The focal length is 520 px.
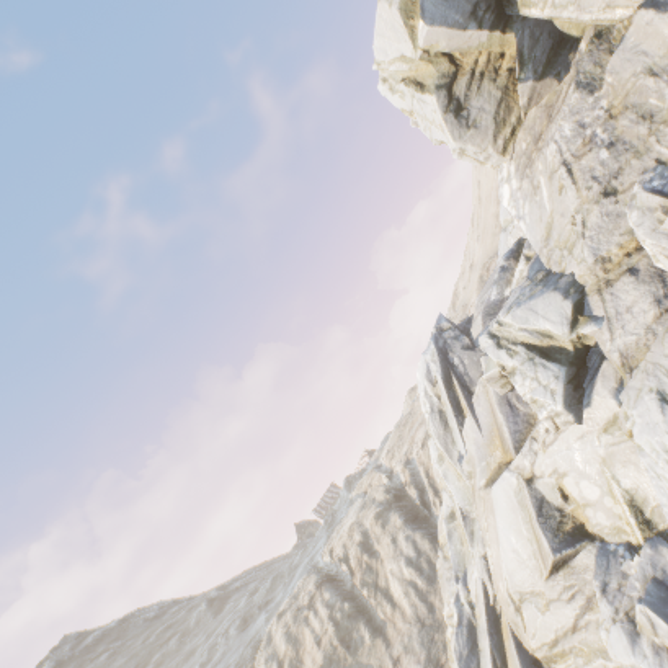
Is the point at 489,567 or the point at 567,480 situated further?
the point at 489,567

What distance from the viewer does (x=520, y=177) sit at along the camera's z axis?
20973mm

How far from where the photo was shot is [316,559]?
54502 mm

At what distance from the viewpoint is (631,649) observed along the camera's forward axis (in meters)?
12.6

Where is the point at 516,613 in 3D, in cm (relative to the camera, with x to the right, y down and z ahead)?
(684, 1032, 1842)

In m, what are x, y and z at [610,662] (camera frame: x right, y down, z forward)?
(8.18, 9.69, 14.32)

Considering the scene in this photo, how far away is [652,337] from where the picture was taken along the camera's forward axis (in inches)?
524

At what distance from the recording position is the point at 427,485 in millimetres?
33333

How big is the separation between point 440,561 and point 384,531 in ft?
26.2

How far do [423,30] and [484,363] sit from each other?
1324 cm

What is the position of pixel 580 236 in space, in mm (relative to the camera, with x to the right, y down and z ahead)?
(8046, -3166, 15963)

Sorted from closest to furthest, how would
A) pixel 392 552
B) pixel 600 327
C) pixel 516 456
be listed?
pixel 600 327 < pixel 516 456 < pixel 392 552

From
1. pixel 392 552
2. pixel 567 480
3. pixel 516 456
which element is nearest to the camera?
pixel 567 480

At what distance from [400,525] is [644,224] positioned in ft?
87.8

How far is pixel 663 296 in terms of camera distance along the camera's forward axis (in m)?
13.0

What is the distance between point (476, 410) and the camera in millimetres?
22774

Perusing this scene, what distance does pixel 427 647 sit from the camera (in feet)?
82.1

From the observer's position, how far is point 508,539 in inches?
752

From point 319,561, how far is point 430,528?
22.0m

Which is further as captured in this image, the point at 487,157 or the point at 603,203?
the point at 487,157

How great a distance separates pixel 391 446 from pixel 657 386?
39.1 m

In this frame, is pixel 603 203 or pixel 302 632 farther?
pixel 302 632

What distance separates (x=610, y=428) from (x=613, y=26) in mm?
12593
